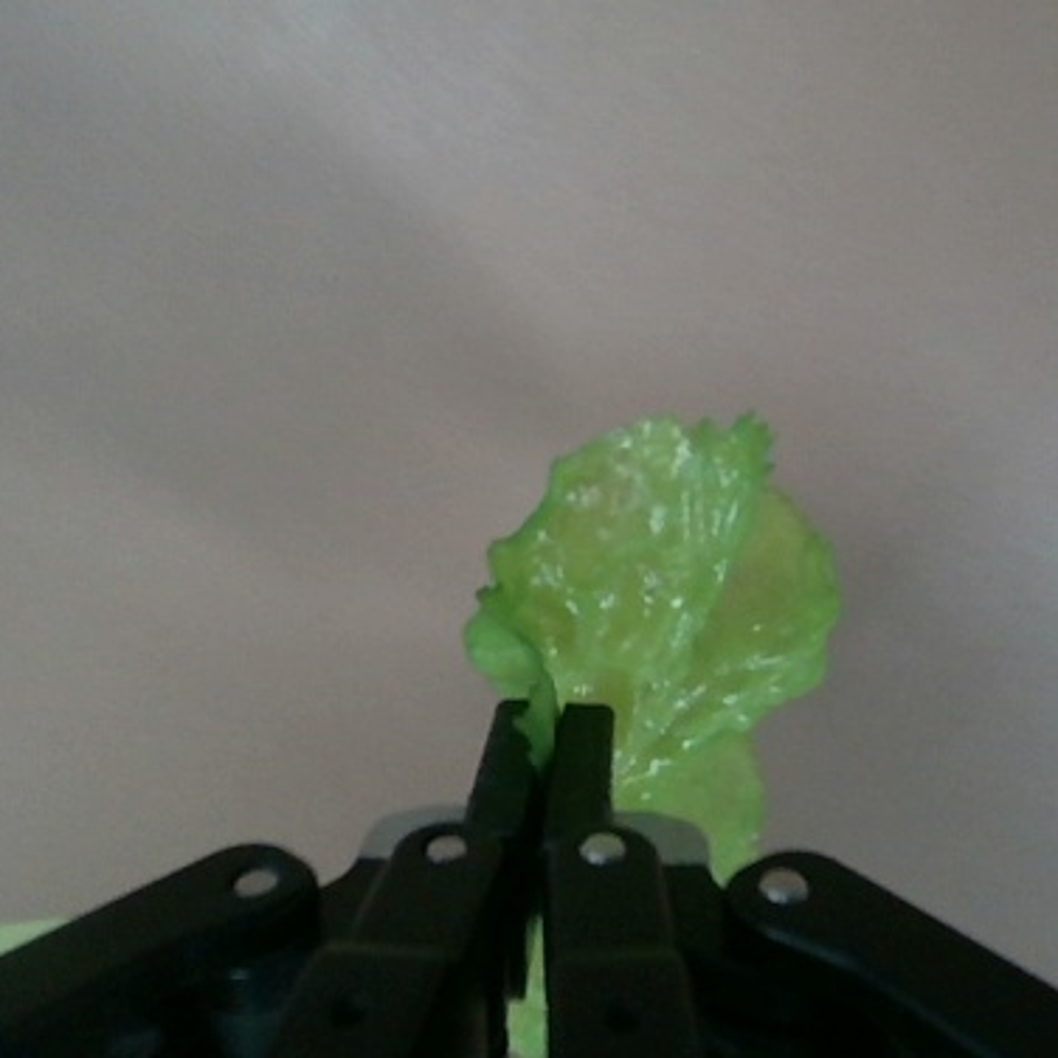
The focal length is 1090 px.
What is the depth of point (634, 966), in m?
0.091
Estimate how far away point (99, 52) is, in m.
0.339
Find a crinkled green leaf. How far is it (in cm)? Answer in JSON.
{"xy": [671, 609], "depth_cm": 17.5}
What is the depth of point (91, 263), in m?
0.347
